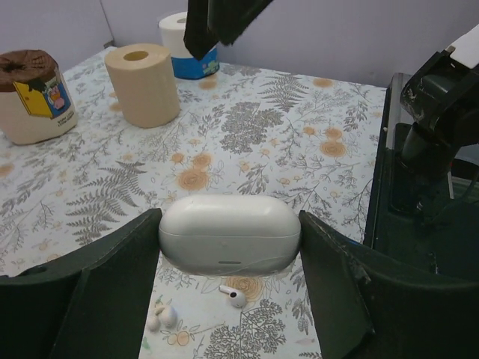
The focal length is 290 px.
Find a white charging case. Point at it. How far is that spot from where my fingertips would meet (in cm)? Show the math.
Where the fingertips would meet: pixel (230, 217), depth ≈ 14.9 cm
White charging case: pixel (213, 235), depth ≈ 12.7 cm
Forward = object depth − fingertip depth = 12.7 − 14.9 = -2.2 cm
Right of the fingertips ≈ -0.7 cm
Down from the fingertips ≈ 0.5 cm
Total distance = √(forward² + right² + down²) = √((-2.2)² + (-0.7)² + 0.5²) = 2.4 cm
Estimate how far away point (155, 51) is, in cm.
48.4
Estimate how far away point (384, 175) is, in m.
0.408
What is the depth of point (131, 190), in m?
0.409
